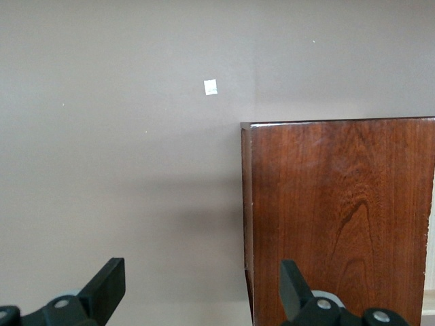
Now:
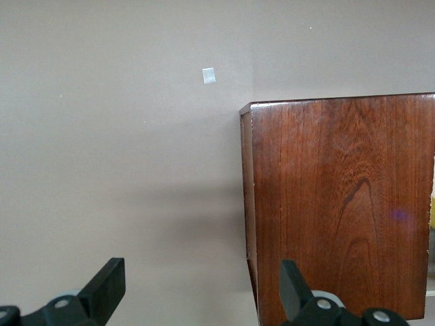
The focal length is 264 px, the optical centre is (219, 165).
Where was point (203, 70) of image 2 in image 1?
[205, 81]
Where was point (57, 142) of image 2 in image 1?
[59, 150]
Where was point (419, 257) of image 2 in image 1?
[415, 279]
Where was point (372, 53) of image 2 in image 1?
[375, 68]
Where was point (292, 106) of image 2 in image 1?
[292, 127]
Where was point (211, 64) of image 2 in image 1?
[213, 75]
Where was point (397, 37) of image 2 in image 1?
[401, 52]
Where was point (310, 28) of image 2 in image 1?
[314, 41]
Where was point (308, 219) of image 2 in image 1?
[306, 238]
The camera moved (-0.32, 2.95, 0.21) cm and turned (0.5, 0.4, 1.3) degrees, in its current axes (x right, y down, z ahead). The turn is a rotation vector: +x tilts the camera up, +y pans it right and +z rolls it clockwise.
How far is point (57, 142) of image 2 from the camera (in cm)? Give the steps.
In image 1: (59, 150)
Lens distortion: small
Corrected for the turn = (59, 150) rotated by (-0.5, -0.4, -1.3) degrees = (56, 156)
Disparity in y = 156 - 142 = 14 px
Pixels from centre = 156 - 165 = -9 px
Depth = (focal length * move down - pixels from centre * move ahead) / disparity = (264 * 2.95 - (-9) * 0.21) / 14 = (778.8 - (-1.89)) / 14 = 780.69 / 14 = 55.8 cm
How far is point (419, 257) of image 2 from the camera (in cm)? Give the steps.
In image 1: (415, 279)
Lens distortion: small
Corrected for the turn = (415, 279) rotated by (-0.5, -0.4, -1.3) degrees = (415, 277)
Disparity in y = 277 - 257 = 20 px
Pixels from centre = 277 - 165 = 112 px
Depth = (focal length * move down - pixels from centre * move ahead) / disparity = (264 * 2.95 - 112 * 0.21) / 20 = (778.8 - 23.52) / 20 = 755.28 / 20 = 37.8 cm
